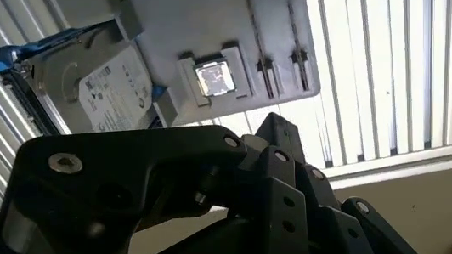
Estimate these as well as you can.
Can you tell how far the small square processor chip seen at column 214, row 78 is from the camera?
33.9 centimetres
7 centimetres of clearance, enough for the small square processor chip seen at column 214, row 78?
yep
